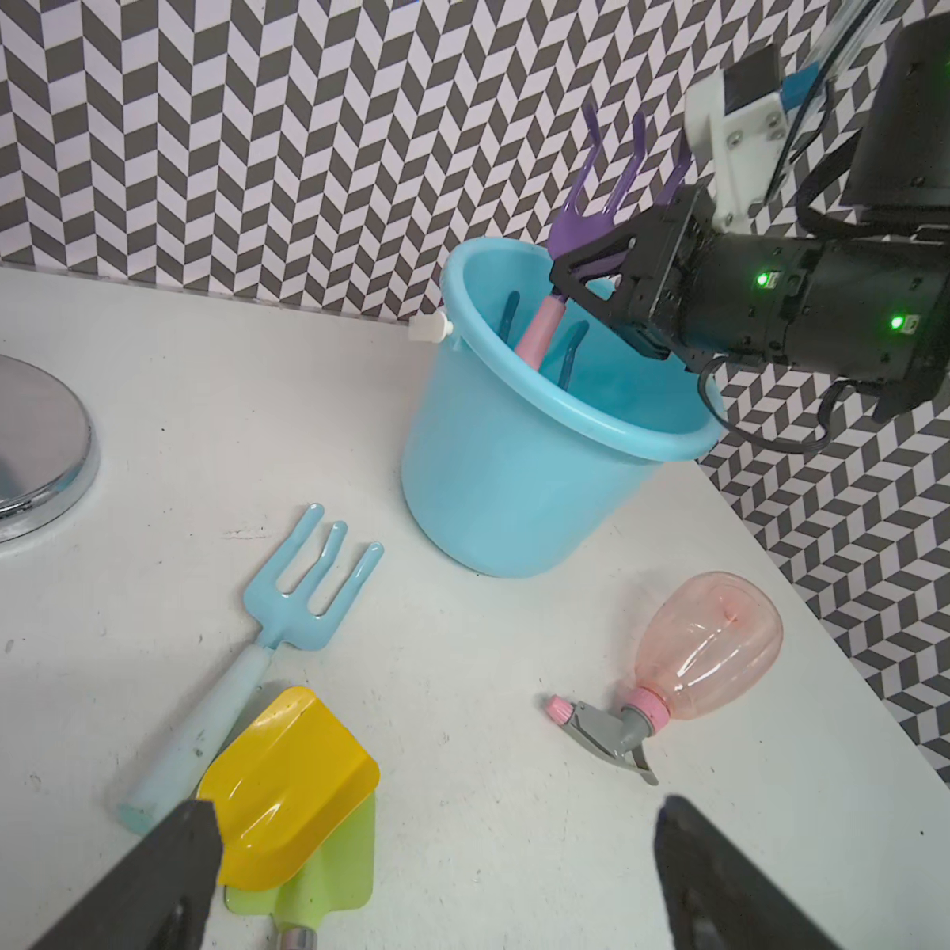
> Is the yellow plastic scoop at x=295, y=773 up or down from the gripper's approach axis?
down
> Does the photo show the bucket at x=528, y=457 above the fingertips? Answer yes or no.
Yes.
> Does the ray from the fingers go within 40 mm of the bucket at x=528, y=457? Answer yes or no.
No.
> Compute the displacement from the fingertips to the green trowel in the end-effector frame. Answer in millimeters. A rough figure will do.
left: 34 / down: 200 / forward: 98
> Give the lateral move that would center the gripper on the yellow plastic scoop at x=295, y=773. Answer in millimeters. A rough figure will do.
left: 56
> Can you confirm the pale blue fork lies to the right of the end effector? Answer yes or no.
No.
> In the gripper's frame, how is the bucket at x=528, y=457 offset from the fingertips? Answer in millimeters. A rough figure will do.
right: 84 / down: 43 / forward: 256
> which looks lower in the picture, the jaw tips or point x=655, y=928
Point x=655, y=928.
